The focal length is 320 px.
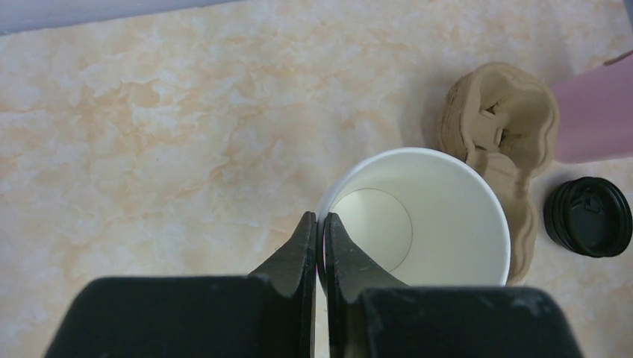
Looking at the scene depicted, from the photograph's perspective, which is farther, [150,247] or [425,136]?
[425,136]

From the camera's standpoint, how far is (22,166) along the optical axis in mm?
290

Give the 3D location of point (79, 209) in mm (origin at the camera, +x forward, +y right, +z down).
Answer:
(296, -225, 29)

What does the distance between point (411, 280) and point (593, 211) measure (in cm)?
32.9

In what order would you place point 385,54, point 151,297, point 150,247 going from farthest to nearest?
1. point 385,54
2. point 150,247
3. point 151,297

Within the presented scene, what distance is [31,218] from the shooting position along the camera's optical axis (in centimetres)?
28.8

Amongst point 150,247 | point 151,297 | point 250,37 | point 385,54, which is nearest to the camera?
point 151,297

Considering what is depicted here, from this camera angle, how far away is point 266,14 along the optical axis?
1.137ft

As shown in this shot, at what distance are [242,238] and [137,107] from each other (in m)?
0.165

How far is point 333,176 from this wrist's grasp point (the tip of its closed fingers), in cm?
19.9

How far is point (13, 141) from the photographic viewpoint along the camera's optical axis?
29.0 centimetres

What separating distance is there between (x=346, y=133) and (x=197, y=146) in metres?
0.156

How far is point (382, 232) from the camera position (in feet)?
0.670

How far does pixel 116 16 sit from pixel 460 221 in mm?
363

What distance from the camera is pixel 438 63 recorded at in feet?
1.259

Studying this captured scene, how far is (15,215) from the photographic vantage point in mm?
286

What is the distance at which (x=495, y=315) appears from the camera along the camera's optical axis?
0.031 metres

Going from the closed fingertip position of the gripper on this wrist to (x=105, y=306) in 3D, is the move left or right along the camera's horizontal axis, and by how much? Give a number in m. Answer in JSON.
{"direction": "left", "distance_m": 0.021}

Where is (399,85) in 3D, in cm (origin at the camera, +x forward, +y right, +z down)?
(37.1, 9.0, -10.8)

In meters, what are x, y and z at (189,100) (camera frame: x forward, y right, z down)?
(0.324, -0.134, -0.079)

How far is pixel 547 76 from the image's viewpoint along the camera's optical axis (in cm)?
41.5

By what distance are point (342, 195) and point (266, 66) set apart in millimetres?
205

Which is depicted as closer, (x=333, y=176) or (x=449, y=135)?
(x=449, y=135)

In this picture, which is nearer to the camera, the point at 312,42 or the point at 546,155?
the point at 546,155

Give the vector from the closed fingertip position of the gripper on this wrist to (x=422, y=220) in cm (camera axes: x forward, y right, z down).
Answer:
(4.2, 5.9, 0.5)

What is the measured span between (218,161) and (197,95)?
0.071 meters

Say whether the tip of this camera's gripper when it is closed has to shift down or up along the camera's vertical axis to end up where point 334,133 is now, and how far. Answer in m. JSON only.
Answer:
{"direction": "up", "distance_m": 0.068}
